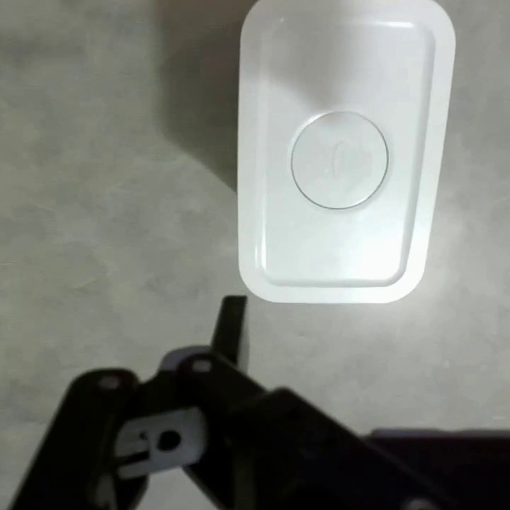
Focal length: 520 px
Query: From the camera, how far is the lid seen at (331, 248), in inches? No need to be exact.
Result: 11 in, roughly.
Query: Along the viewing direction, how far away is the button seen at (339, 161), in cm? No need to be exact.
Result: Around 27 cm.
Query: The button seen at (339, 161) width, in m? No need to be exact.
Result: The button seen at (339, 161): about 0.05 m.
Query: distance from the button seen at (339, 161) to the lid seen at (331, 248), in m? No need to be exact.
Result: roughly 0.05 m
